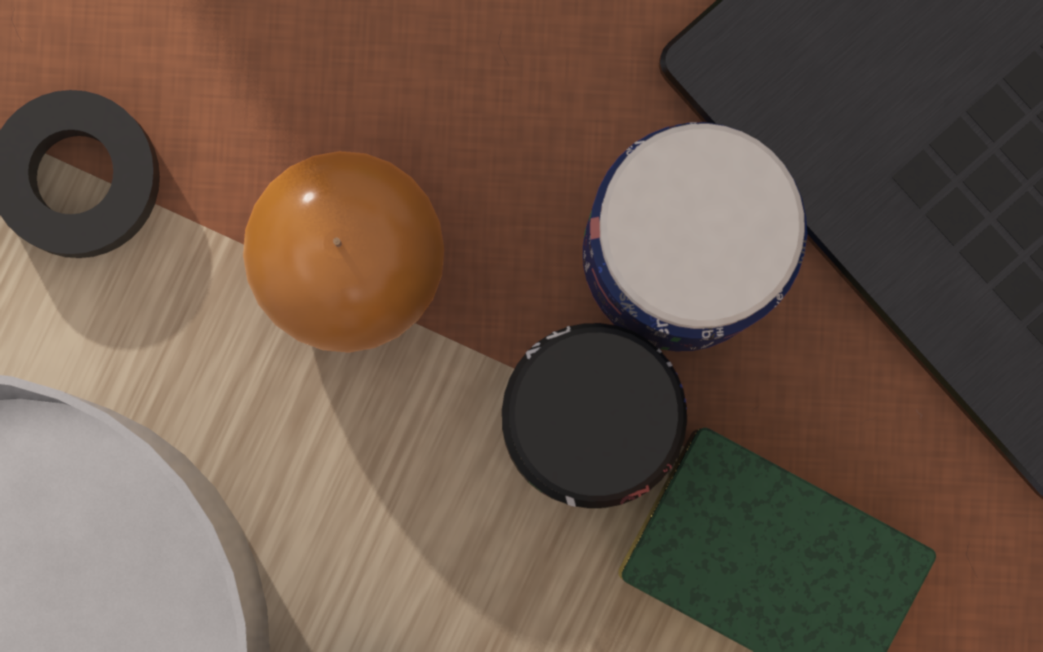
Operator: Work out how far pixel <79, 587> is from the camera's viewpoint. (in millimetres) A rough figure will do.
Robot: 989 millimeters
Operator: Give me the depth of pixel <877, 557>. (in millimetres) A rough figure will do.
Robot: 960 millimeters
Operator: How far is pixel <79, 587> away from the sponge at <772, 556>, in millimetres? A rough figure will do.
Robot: 261 millimeters
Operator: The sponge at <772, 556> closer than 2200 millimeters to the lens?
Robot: Yes
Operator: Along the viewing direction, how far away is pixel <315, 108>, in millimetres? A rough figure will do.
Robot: 1005 millimeters
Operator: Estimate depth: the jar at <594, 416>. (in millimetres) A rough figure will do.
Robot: 899 millimeters
